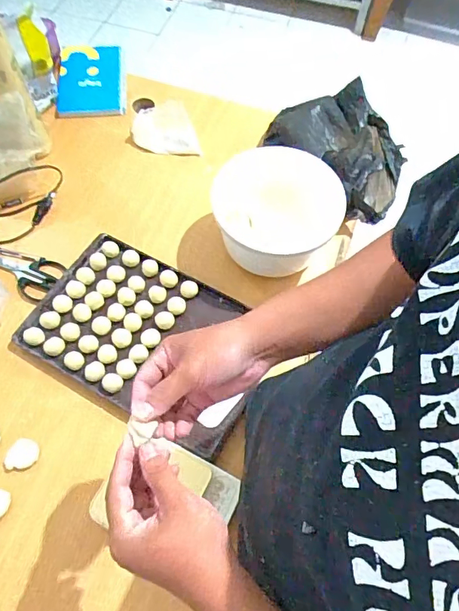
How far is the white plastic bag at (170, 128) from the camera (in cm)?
86.6
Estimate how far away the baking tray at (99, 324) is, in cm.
70.7
